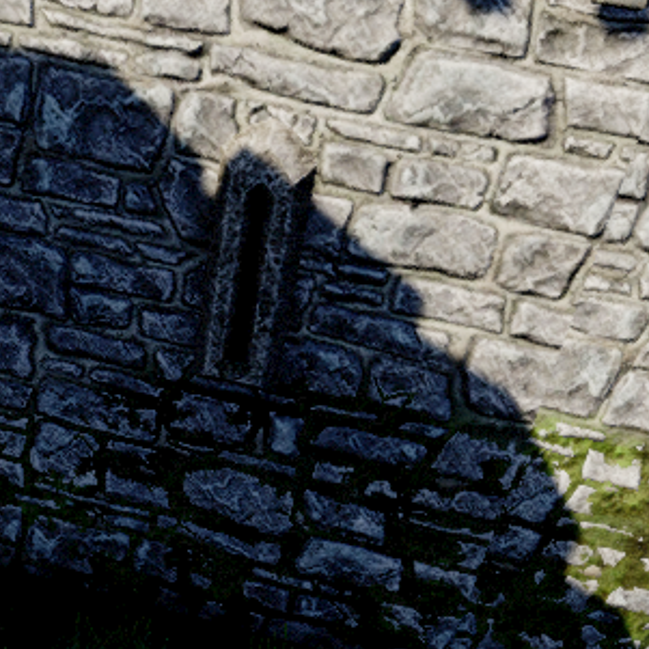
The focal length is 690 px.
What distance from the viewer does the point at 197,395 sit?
22.7ft

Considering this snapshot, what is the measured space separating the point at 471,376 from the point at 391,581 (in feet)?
8.68

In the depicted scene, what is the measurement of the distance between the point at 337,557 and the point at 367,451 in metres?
1.42

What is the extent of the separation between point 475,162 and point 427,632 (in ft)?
17.2

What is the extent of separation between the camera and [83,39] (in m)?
5.41

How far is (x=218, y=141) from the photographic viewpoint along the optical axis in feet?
18.8

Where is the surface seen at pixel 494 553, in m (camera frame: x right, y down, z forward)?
(1.69, 2.28, 7.44)

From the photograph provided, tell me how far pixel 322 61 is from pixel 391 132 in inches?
31.5

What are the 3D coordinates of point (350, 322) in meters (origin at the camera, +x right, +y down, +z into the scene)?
(0.22, -0.04, 6.39)

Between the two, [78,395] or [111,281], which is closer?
[111,281]

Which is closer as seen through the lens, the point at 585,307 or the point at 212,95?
the point at 212,95

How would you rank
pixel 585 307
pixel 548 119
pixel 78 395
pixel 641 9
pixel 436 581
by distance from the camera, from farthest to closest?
pixel 436 581 → pixel 78 395 → pixel 585 307 → pixel 548 119 → pixel 641 9

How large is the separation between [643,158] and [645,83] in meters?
0.58

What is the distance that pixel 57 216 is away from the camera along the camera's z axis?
243 inches

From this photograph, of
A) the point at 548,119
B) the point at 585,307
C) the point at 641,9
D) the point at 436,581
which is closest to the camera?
the point at 641,9

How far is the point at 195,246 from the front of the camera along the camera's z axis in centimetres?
619

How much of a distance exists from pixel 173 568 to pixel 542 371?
463 centimetres

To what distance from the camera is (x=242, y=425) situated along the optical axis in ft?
23.1

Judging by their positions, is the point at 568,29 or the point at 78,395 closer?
the point at 568,29

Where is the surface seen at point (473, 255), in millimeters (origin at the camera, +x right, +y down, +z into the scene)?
(1251, -611, 5985)

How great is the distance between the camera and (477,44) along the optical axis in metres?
5.19

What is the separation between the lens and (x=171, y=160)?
19.1 ft

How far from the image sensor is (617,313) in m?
6.11
